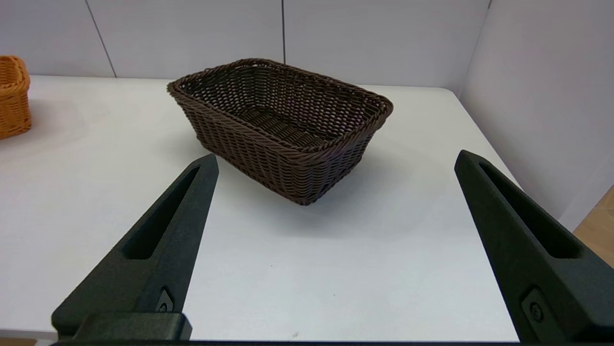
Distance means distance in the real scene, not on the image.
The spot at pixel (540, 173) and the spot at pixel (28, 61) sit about 42.0 inches from each other.
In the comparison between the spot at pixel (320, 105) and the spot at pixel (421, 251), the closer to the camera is the spot at pixel (421, 251).
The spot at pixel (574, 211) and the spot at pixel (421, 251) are 9.0 inches apart.
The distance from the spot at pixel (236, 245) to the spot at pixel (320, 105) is 10.1 inches.
